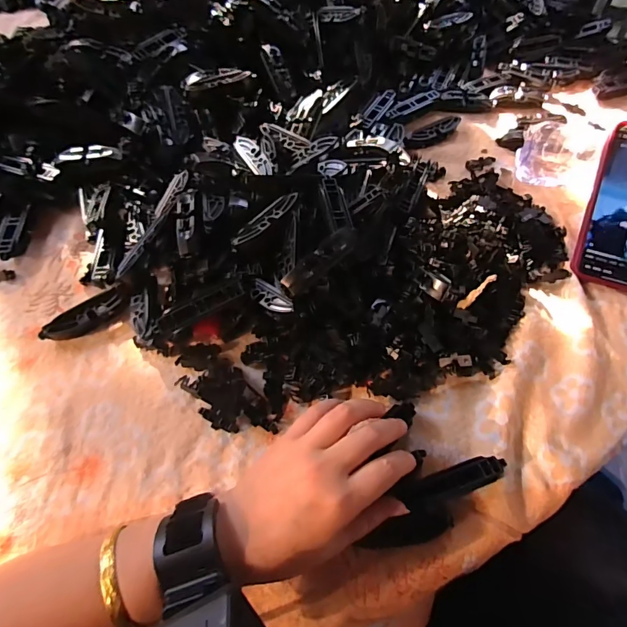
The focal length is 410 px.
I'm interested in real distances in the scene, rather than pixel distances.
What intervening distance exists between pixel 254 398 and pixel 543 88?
0.546m

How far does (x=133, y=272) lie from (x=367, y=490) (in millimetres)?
267

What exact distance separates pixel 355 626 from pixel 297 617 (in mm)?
40

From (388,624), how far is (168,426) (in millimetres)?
221

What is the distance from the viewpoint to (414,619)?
0.324 meters

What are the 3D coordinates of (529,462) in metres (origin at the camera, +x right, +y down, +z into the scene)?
(0.164, 0.114, 0.306)

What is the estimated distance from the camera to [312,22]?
1.675ft

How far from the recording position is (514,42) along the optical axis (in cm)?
56.4

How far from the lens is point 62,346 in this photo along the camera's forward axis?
0.362 metres

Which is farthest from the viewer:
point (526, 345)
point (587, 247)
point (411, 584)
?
point (587, 247)

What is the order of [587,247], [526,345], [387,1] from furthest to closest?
[387,1], [587,247], [526,345]

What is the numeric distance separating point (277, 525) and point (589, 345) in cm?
29.3

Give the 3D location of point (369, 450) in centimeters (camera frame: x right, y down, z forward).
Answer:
(3.5, 8.4, 25.2)

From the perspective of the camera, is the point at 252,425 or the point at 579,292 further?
the point at 579,292

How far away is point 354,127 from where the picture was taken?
0.480m

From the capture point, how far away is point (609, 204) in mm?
384

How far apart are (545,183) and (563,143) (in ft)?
0.204

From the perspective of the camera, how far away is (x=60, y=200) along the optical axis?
1.413 feet

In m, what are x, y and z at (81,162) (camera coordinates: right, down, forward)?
(-0.233, -0.152, 0.431)

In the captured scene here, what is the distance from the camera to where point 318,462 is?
236 millimetres

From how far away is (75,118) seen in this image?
18.26 inches

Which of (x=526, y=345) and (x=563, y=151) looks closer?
(x=526, y=345)

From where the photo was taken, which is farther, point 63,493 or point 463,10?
point 463,10
